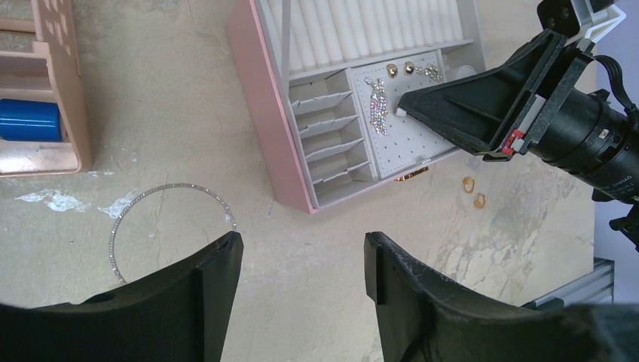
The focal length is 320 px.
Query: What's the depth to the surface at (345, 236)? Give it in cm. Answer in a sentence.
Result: The camera sees the surface at (345, 236) at a depth of 36.3cm.
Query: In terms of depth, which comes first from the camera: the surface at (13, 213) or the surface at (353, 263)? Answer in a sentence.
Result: Between the surface at (13, 213) and the surface at (353, 263), the lens is nearest to the surface at (13, 213).
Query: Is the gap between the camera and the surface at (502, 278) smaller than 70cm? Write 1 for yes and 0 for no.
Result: 1
